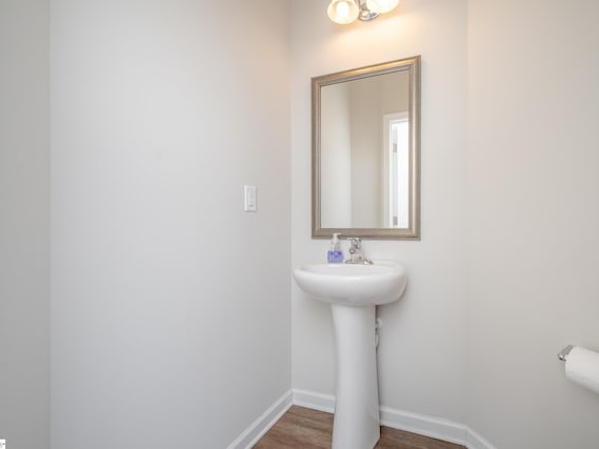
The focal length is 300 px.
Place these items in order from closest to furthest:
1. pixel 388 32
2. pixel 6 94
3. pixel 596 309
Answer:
pixel 6 94
pixel 596 309
pixel 388 32

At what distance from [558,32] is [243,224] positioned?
1284 millimetres

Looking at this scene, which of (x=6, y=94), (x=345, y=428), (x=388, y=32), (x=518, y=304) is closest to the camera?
(x=6, y=94)

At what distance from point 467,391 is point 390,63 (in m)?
1.58

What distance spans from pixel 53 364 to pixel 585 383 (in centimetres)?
132

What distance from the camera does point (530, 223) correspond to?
100 cm

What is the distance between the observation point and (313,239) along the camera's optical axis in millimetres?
1669

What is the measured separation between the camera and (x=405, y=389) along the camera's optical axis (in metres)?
1.47

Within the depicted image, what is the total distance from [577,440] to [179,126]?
1.57 metres

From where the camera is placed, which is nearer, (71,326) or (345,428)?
(71,326)

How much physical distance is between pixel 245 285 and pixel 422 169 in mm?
986

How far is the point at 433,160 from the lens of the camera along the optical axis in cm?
140

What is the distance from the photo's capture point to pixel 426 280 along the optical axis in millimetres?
1413

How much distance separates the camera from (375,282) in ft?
3.60

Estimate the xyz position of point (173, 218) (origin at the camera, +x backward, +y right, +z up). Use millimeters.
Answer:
(-1013, -412, 21)

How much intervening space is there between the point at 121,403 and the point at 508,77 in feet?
5.40

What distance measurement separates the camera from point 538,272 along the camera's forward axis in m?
0.97

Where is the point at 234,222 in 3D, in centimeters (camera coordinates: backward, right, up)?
(-129, -27, 1)

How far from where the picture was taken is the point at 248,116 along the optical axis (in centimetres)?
138

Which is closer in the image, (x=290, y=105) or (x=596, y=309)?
(x=596, y=309)

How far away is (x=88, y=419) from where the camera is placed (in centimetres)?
79

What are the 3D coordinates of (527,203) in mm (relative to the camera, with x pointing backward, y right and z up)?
(-1006, 787, 73)

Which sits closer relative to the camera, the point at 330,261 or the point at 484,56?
the point at 484,56
